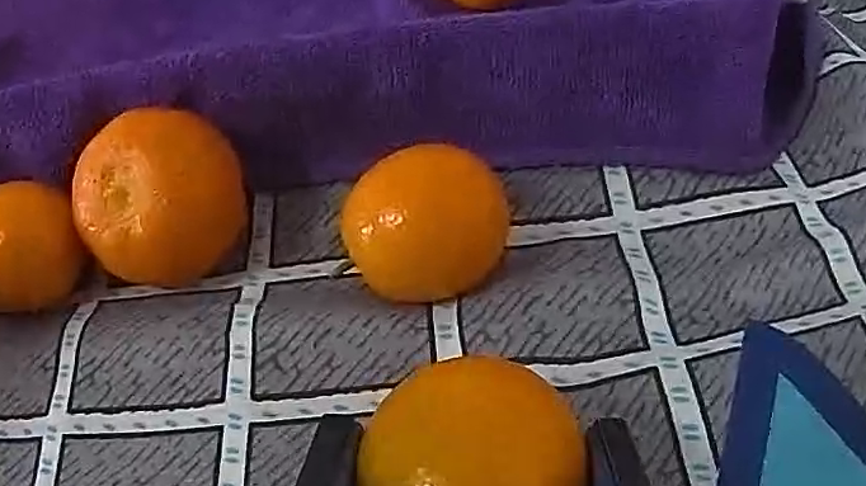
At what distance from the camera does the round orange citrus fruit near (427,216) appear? That's 0.148 metres.
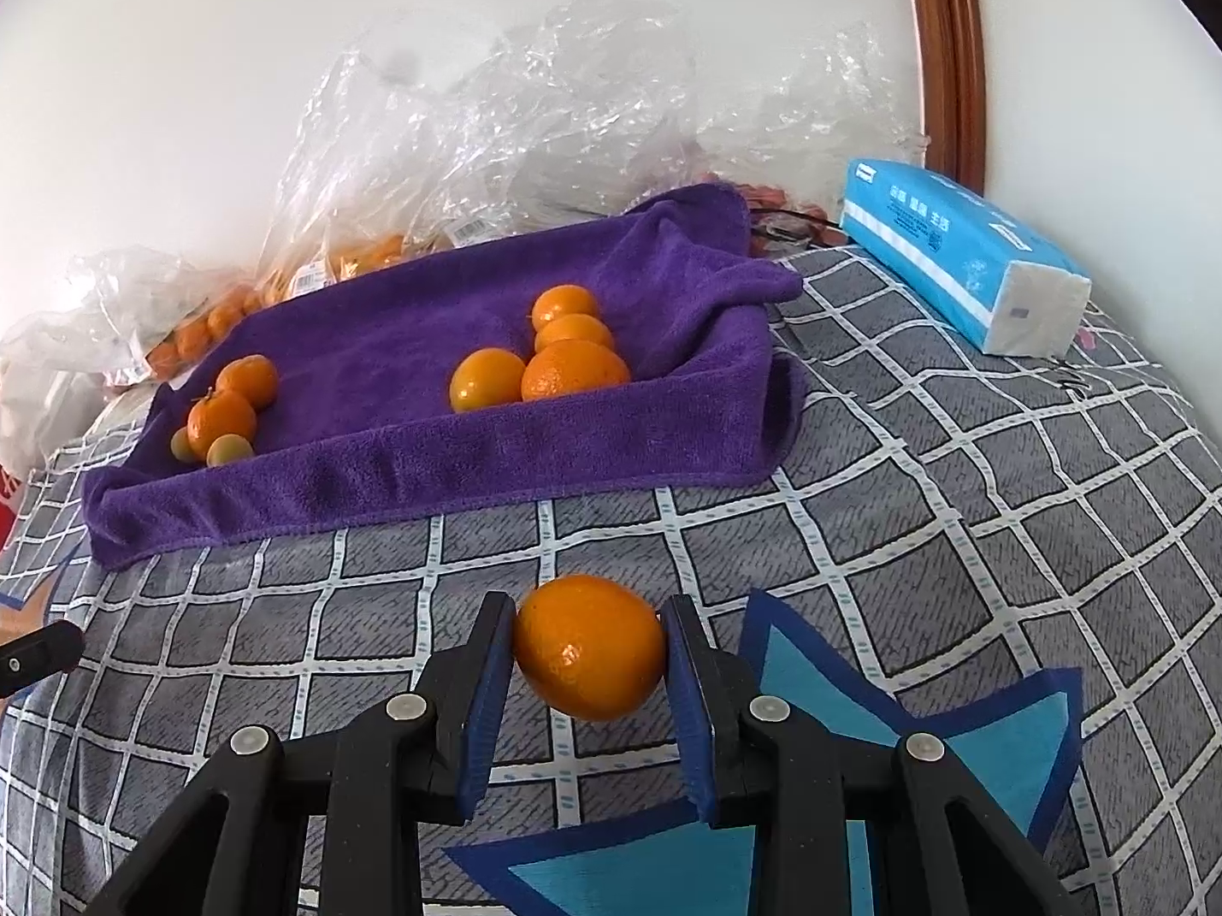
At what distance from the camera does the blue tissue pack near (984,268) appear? That's 0.182 metres.
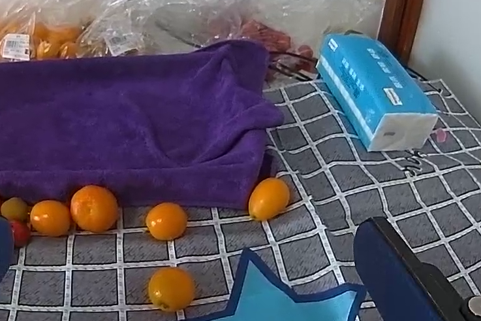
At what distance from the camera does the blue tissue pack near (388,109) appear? That's 0.368 metres.
